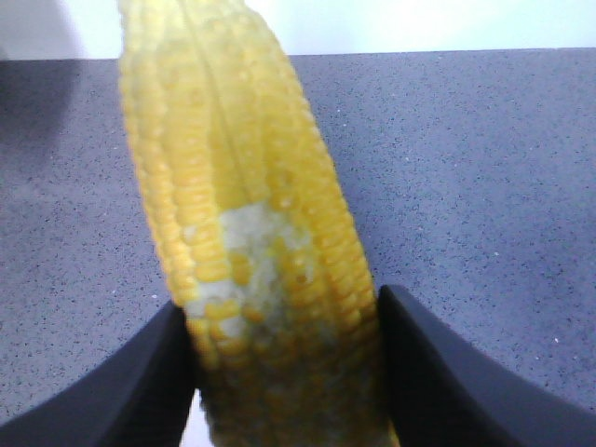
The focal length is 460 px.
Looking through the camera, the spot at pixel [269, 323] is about 9.5 centimeters away.
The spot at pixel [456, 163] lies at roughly 46.9 centimeters from the camera.
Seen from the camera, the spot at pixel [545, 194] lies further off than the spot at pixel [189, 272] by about 34.3 centimeters.
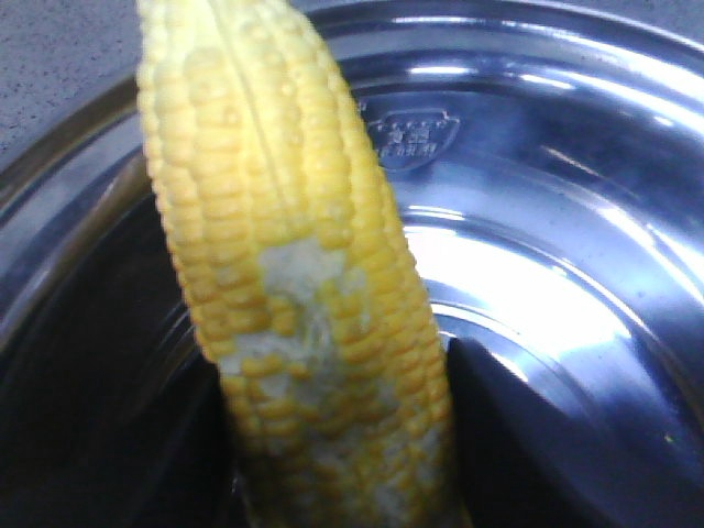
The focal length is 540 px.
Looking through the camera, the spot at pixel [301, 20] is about 9.7 centimeters away.
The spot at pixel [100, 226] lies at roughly 11.7 centimeters from the camera.
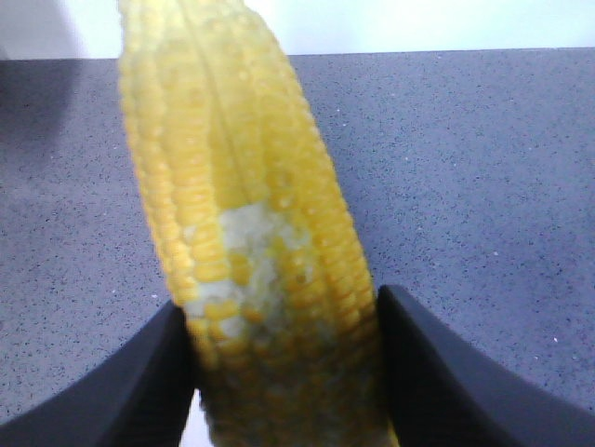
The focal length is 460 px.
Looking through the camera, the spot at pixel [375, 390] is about 10.6 centimeters away.
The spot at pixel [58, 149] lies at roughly 52.7 centimeters from the camera.
